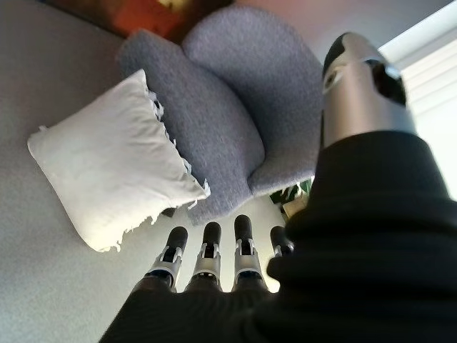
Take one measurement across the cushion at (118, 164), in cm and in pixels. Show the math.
Actual size: about 31.9 cm
Endpoints: (85, 108), (148, 216)
Apparent size = sqrt((148 - 85)^2 + (216 - 108)^2) = 125 px
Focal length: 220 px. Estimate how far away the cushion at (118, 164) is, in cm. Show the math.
Distance = focal length * actual size / apparent size = 220 * 31.9 / 125 = 56.1 cm
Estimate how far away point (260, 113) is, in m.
1.055
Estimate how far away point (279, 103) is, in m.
1.015
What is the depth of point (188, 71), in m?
0.716
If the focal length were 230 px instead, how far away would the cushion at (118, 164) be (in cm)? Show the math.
Distance = focal length * actual size / apparent size = 230 * 31.9 / 125 = 58.7 cm
